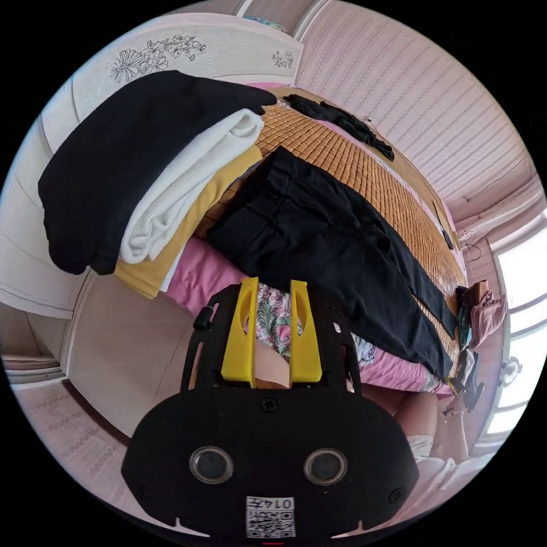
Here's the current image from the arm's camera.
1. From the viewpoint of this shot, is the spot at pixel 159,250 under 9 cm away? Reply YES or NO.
NO
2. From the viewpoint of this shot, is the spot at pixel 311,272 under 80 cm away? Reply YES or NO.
YES
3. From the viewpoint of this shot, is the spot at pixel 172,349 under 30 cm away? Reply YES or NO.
NO
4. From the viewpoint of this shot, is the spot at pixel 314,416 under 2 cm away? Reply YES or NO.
NO
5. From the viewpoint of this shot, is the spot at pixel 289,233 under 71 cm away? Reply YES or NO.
YES
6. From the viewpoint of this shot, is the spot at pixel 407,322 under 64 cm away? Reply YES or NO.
YES
